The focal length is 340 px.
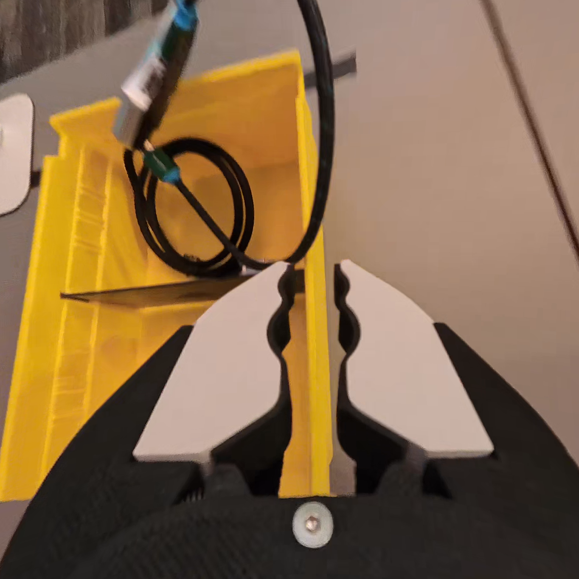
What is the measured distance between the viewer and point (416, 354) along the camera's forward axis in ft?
0.27

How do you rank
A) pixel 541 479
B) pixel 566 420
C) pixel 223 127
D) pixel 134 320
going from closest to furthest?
pixel 541 479
pixel 566 420
pixel 223 127
pixel 134 320

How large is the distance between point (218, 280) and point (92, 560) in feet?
0.66

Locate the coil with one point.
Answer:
(193, 205)

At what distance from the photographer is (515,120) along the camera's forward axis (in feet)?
0.89

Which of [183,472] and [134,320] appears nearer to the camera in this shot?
[183,472]

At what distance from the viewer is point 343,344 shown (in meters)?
0.11

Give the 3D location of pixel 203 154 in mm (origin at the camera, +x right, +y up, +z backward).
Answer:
(-69, 112, -289)

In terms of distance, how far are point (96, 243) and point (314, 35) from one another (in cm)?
26.5

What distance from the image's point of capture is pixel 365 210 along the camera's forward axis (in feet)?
0.98

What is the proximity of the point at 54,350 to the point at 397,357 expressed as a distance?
0.915 feet

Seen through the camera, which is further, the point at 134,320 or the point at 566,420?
the point at 134,320

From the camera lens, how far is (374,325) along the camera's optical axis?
9.4cm

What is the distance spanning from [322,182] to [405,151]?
189mm

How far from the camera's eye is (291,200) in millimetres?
320

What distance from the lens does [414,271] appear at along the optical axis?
0.28 meters

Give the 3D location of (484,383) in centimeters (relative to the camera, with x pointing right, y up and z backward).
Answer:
(4.5, -2.1, -7.4)

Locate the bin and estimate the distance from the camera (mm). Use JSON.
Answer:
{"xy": [56, 320], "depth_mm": 278}

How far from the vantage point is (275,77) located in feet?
0.79
